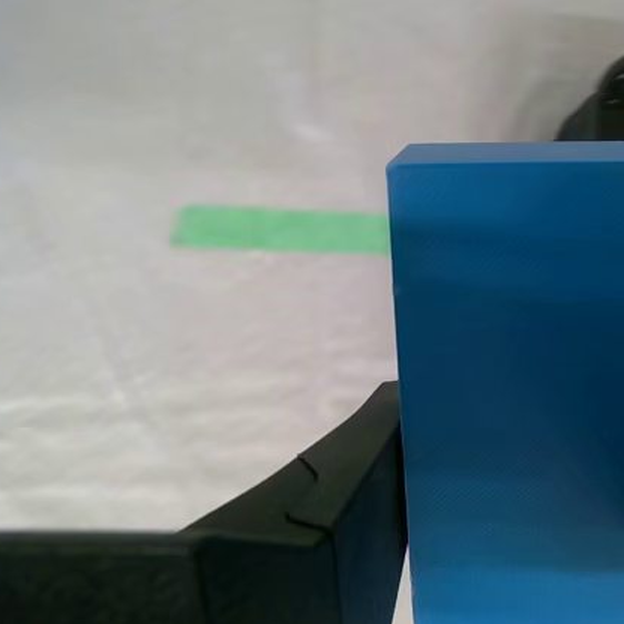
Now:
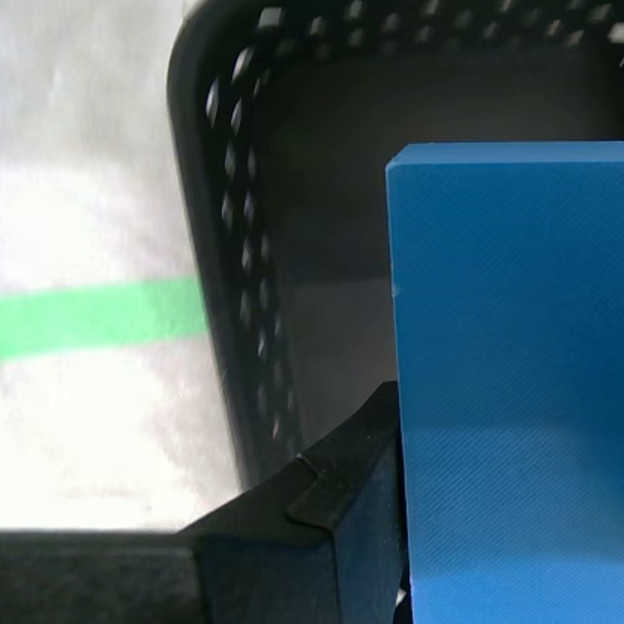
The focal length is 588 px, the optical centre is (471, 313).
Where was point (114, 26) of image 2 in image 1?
[495, 71]
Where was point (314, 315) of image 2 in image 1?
hidden
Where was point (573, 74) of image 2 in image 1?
out of view
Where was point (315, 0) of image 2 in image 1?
out of view
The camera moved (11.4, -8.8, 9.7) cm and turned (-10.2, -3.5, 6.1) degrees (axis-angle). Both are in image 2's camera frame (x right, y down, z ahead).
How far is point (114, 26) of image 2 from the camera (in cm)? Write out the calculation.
Match in image 1: (495, 71)
Lens distortion: small
Corrected for the turn = (495, 71) rotated by (10.2, 3.5, -6.1) degrees = (501, -67)
Parallax in x = 501 − 114 = 387 px
Pixels from centre = 501 − 471 = 30 px
Depth = (focal length × move right − pixels from centre × move ahead) ÷ parallax = (588 × 11.4 − 30 × 9.7) ÷ 387 = (6703.2 − 291) ÷ 387 = 6412.2 ÷ 387 = 16.6 cm
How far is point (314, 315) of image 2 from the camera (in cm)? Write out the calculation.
Match in image 1: hidden, so can't triangulate
Estimated depth ≈ 19.0 cm
